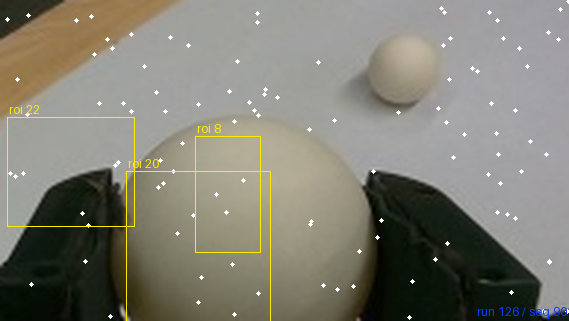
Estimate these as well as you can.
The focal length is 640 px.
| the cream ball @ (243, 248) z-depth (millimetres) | 74 |
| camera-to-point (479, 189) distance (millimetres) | 363 |
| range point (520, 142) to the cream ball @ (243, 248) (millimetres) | 342 |
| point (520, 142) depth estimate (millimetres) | 388 |
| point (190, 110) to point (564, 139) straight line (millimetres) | 215 |
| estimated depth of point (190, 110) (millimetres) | 398 |
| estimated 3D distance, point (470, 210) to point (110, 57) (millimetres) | 248 |
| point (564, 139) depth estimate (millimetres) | 390 |
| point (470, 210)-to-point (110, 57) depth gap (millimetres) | 77 |
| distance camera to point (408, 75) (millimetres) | 382 |
